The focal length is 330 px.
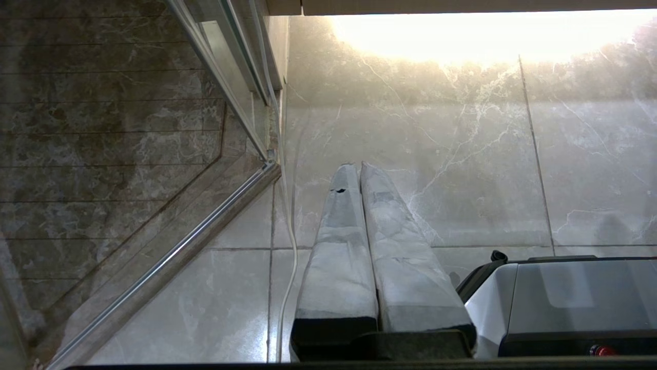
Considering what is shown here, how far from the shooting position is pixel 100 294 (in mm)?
631

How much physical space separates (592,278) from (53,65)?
43.78 inches

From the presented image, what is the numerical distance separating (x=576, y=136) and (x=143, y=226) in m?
0.947

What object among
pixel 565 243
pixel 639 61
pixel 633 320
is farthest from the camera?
pixel 639 61

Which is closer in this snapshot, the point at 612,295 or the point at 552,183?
the point at 612,295

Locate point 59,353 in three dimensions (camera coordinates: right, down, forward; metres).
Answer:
(-0.469, 0.285, 0.594)

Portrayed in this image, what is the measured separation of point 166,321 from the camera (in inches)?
25.13

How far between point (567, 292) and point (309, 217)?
45.0 centimetres

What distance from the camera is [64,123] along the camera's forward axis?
2.389 ft

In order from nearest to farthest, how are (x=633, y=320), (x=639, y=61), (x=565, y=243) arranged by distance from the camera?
(x=633, y=320)
(x=565, y=243)
(x=639, y=61)

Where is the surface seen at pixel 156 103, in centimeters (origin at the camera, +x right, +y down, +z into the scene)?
(-37.5, -20.2, 74.3)

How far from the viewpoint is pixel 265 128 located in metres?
0.709

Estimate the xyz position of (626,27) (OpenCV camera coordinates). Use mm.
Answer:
(743, -406, 795)

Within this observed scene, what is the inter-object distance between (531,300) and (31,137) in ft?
3.222

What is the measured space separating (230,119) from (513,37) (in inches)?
27.95

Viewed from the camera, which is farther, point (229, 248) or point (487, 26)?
point (487, 26)

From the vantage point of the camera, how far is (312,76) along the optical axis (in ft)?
2.580

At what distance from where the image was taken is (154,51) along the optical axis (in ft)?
2.541

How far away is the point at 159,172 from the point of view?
2.286ft

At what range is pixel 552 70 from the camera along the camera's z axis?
77.2cm

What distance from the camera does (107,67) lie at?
2.515ft

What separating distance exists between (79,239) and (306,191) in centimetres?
46.0

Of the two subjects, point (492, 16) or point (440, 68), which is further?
point (440, 68)
